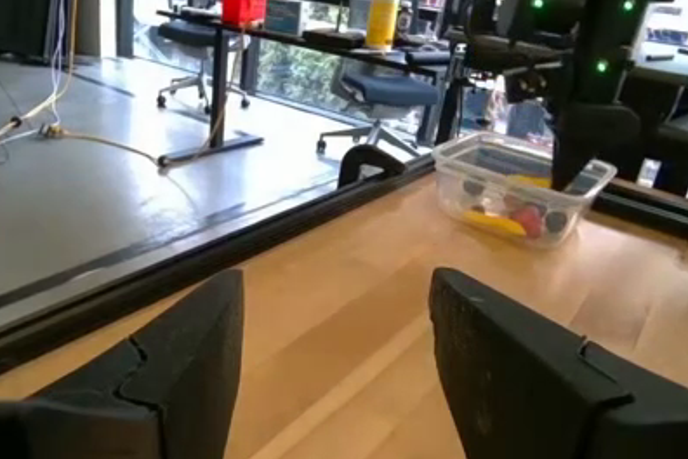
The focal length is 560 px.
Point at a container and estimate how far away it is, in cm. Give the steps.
Location: (497, 197)
Opposite edges: (437, 169), (586, 209)
Size in pixels = sqrt((586 - 437)**2 + (209 - 169)**2) = 154 px
Physical size ~ 15.0 cm
Distance from the camera = focal length * physical size / size in pixels = 560 * 15.0 / 154 = 54.5 cm
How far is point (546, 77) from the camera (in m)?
0.568
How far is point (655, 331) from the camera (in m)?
0.460
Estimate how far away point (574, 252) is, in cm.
58.1
